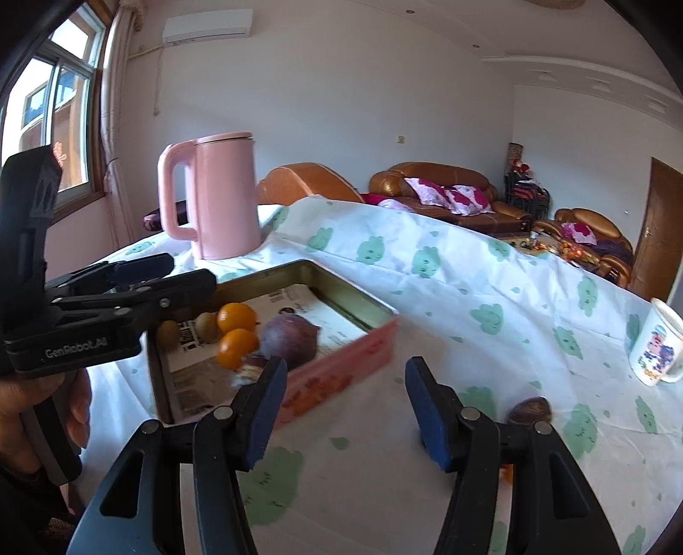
Question: From the camera, how far is the surface at (506, 207)? Round it.
Answer: The depth is 287cm.

Question: does the camera sit more than 50cm from the surface at (446, 302)
Answer: no

Question: In this picture, how far from the camera is the surface at (273, 278)? Round it.
Answer: About 29cm from the camera.

Question: Seen from the camera, which is farther off, the surface at (345, 145) or the surface at (282, 479)?
Answer: I think the surface at (345, 145).

